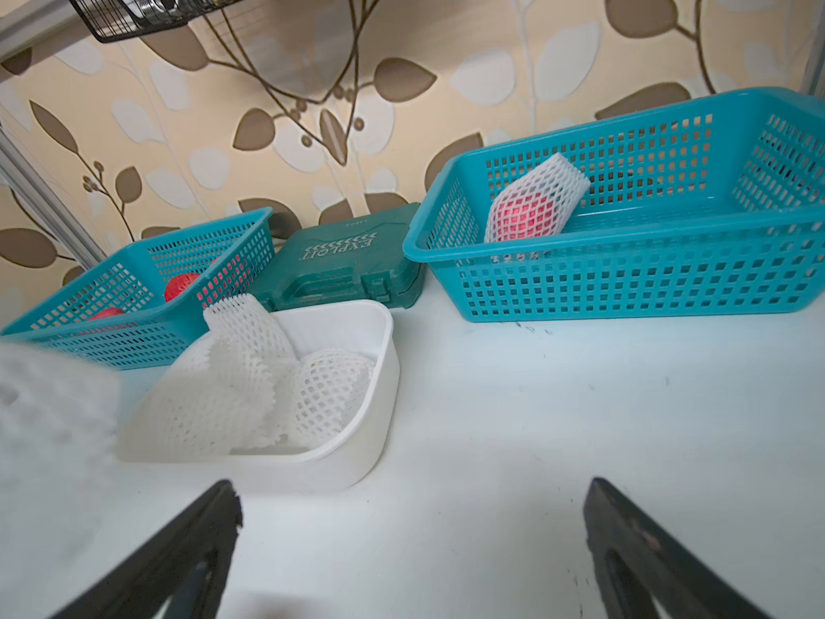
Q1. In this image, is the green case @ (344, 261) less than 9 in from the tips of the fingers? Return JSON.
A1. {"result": false}

